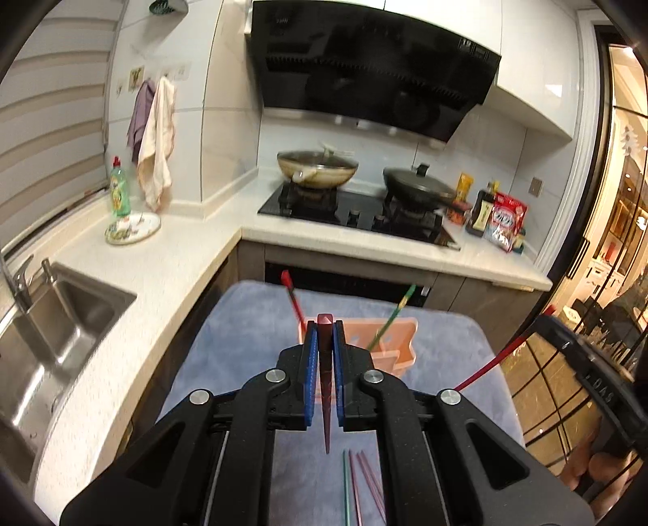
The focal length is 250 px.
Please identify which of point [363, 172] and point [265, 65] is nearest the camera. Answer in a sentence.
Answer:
From the camera's viewpoint, the closer of point [363, 172] and point [265, 65] is point [265, 65].
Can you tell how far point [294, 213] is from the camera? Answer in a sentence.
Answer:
Point [294, 213] has a depth from the camera of 34 inches.
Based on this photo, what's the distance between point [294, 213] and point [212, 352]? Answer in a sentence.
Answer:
The real-world distance between point [294, 213] and point [212, 352] is approximately 22 inches.
